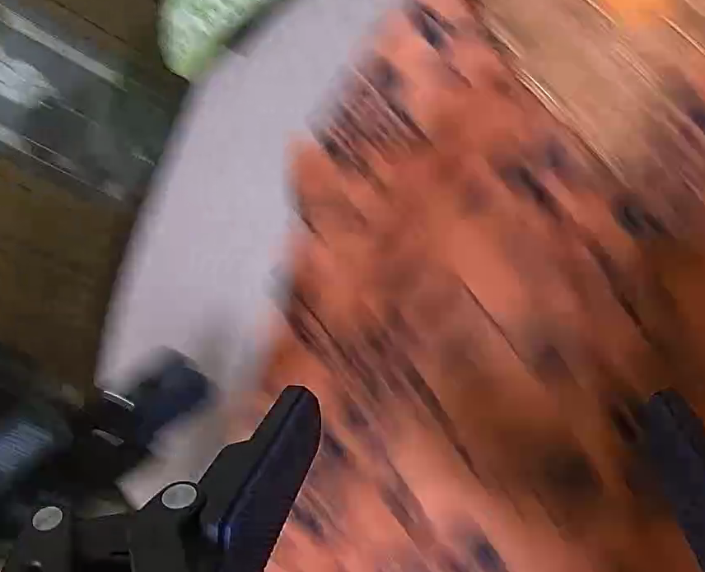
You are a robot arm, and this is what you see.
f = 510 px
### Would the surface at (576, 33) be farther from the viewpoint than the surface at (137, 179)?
No

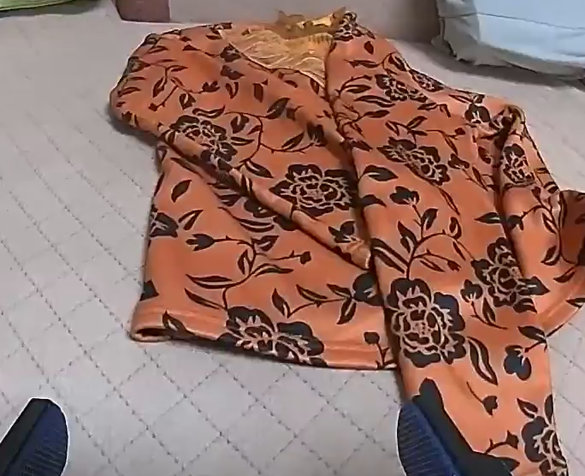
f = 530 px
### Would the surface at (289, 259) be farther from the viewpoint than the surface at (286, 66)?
No

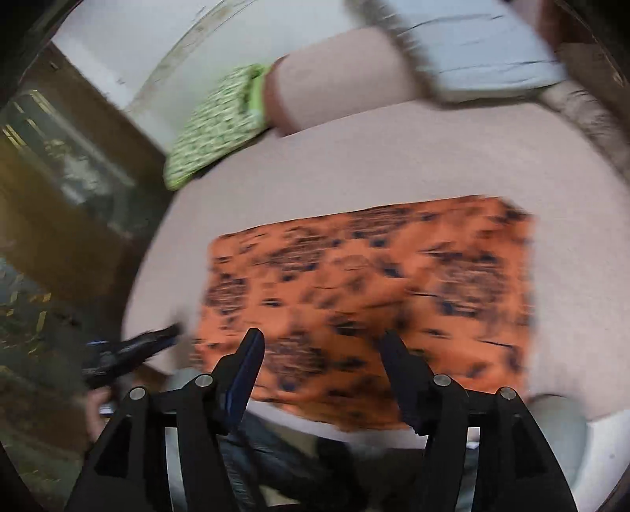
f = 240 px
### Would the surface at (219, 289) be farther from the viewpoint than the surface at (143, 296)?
No

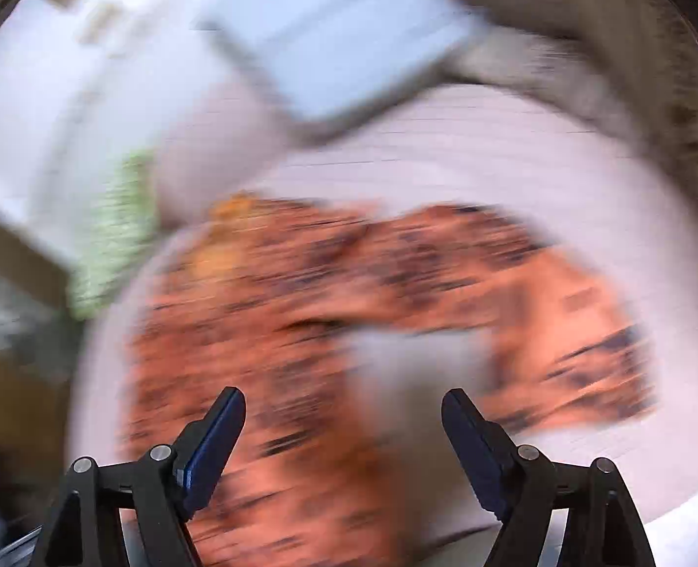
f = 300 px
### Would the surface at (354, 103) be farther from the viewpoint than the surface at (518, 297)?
Yes

